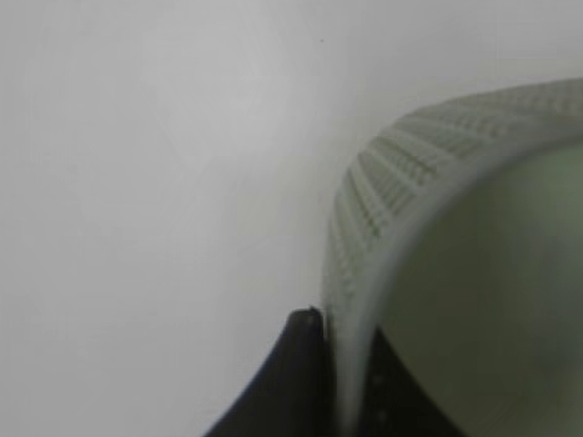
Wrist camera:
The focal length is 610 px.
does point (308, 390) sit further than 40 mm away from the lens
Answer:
Yes
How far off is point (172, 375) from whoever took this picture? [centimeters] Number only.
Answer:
28.6
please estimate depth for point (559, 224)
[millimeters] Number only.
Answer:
183
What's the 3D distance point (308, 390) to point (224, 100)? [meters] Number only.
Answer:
0.187
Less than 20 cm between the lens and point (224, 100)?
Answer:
No
